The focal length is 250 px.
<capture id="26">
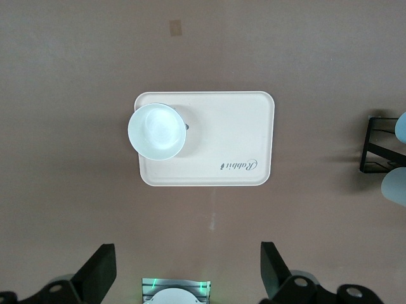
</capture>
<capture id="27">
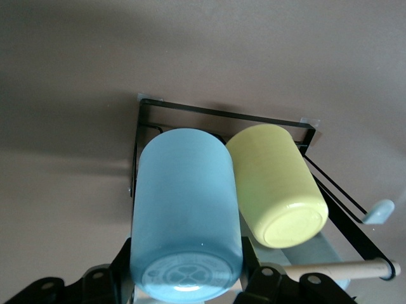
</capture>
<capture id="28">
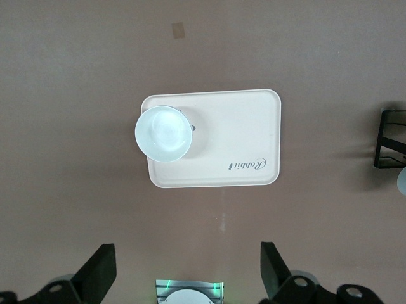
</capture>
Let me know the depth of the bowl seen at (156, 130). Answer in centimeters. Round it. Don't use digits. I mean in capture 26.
fifty-four centimetres
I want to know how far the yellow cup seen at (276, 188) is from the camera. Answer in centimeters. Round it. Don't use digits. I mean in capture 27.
seventeen centimetres
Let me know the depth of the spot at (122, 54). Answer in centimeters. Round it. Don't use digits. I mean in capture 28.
fifty-three centimetres
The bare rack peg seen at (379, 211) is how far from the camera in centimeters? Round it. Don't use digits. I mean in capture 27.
nineteen centimetres
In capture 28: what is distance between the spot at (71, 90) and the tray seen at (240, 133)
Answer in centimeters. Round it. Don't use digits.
forty centimetres
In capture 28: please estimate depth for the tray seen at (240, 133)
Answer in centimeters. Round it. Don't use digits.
fifty-six centimetres
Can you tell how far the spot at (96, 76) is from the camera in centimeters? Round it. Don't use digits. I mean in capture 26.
fifty-three centimetres
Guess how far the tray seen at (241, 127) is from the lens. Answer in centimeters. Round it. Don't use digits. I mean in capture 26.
fifty-six centimetres
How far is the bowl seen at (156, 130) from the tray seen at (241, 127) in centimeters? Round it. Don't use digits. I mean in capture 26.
nineteen centimetres
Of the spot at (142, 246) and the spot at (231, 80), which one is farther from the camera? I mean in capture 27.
the spot at (231, 80)
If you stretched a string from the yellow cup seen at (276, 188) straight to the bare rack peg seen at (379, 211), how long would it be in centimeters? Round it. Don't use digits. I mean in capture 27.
ten centimetres
